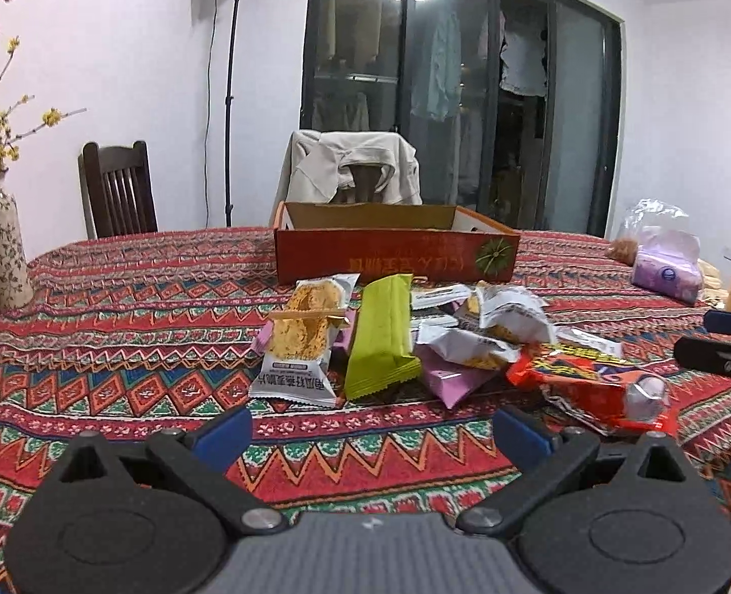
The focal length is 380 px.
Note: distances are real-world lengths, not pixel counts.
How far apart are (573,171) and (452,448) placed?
9.053 ft

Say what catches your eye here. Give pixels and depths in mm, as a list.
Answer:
- jacket (316, 170): 1333 mm
- green bar (382, 335): 271 mm
- red-orange bag (594, 383): 223 mm
- pink packet (452, 378): 252 mm
- open orange cardboard box (394, 254): 461 mm
- cracker packet (301, 343): 263 mm

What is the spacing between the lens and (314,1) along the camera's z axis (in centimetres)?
162.3

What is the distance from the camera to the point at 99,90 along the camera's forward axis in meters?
0.694

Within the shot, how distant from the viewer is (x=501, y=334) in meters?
0.283

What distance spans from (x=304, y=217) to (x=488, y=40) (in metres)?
2.168

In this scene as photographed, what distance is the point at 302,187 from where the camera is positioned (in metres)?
1.332

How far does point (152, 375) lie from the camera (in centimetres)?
26.3

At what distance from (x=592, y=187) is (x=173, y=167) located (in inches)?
107.18

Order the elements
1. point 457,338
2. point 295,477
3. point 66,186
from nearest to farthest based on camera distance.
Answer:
point 295,477
point 457,338
point 66,186

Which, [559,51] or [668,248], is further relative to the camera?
[559,51]

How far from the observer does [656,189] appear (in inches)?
81.02

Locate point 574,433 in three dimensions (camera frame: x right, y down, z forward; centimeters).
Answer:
(5.6, 3.6, 8.6)

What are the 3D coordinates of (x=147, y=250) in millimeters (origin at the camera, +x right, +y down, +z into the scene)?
(-387, -87, 591)

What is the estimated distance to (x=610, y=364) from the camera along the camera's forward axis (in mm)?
253

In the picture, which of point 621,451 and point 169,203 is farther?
point 169,203

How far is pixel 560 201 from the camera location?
2419mm

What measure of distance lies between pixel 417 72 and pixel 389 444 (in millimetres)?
2653
